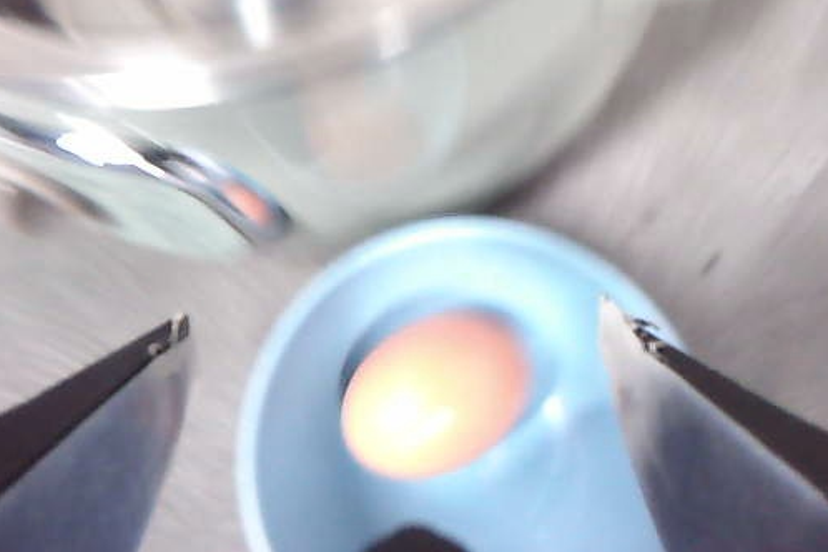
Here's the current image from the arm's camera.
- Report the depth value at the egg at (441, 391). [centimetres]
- 22.0 cm
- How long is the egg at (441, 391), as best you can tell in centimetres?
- 6.2 cm
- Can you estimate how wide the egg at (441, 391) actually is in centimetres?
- 4.5 cm
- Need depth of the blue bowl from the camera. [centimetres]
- 22.8 cm
